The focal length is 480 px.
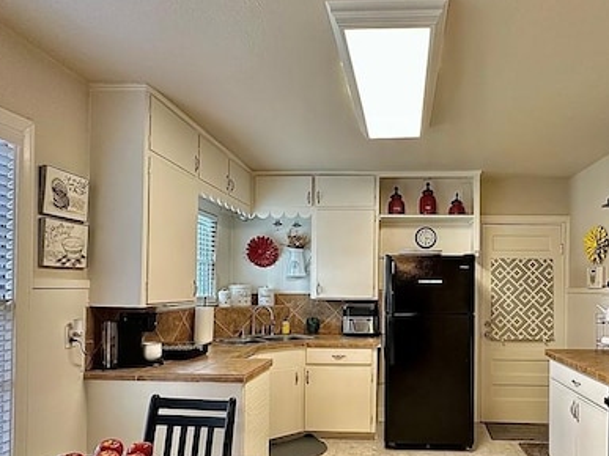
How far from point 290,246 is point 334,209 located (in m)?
0.62

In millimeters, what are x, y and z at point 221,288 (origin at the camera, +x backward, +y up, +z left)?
(-4921, -620, 796)

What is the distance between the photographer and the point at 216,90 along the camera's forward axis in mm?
2954

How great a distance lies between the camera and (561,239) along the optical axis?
4.52 metres

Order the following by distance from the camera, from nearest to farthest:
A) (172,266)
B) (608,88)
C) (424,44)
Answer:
(424,44)
(608,88)
(172,266)

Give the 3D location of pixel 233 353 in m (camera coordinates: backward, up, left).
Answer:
(-3.55, -0.92, 0.50)

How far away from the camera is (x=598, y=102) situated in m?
2.73

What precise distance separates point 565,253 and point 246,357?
3.27 m

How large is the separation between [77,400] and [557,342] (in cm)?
408

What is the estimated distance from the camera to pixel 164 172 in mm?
3137

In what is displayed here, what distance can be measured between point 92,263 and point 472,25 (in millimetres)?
2305

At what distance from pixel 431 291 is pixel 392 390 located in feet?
2.97

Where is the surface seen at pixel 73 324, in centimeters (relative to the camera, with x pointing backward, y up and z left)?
(-270, -52, 119)

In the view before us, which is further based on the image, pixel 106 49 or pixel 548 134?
pixel 548 134

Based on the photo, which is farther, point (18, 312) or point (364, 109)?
point (364, 109)

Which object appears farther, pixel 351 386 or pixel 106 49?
pixel 351 386

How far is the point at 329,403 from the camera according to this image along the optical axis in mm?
4180

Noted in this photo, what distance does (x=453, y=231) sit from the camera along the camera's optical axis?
15.2 ft

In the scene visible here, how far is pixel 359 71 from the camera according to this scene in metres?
2.38

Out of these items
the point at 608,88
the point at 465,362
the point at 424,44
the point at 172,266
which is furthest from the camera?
the point at 465,362

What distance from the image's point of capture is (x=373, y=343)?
4202 millimetres

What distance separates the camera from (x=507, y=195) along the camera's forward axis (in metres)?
4.67

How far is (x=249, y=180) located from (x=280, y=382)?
1936 mm
